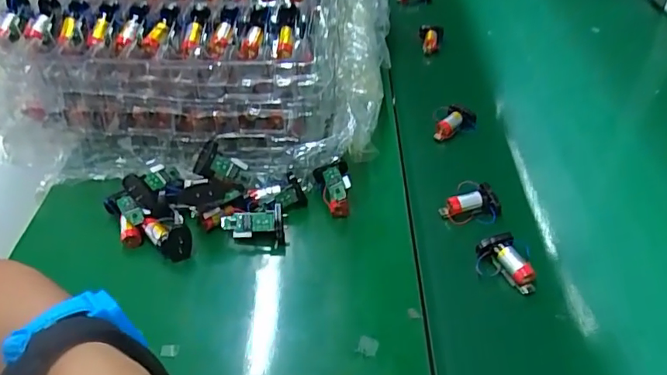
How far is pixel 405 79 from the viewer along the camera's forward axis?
2.139ft

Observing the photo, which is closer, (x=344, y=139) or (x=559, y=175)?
(x=344, y=139)

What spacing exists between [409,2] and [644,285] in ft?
2.198

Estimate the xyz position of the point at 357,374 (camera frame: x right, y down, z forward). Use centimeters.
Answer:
(1.7, 13.0, 34.8)

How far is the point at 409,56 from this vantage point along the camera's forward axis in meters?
0.673

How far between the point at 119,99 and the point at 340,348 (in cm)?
28.1

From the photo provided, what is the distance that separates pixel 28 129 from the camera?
477 mm

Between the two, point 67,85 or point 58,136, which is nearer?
point 67,85

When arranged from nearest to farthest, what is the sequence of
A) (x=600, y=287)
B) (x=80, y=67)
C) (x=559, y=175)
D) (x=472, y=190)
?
(x=80, y=67) < (x=472, y=190) < (x=559, y=175) < (x=600, y=287)

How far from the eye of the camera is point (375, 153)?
20.07 inches

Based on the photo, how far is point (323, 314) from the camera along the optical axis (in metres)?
0.387

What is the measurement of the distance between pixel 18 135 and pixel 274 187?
9.96 inches

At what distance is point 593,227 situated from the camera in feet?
2.968

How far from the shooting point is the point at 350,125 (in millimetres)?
452

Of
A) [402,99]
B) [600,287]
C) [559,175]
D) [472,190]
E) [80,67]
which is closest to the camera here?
[80,67]

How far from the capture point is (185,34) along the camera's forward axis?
452mm

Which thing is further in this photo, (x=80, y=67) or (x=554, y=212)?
(x=554, y=212)

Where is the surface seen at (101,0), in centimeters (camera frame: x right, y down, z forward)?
(-21.4, -17.3, 46.4)

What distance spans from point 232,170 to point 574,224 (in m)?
0.701

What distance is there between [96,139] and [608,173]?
798 millimetres

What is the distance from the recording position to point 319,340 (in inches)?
14.48

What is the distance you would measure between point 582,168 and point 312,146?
603 mm

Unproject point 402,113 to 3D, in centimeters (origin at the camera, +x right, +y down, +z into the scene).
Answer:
(8.7, -9.4, 63.5)
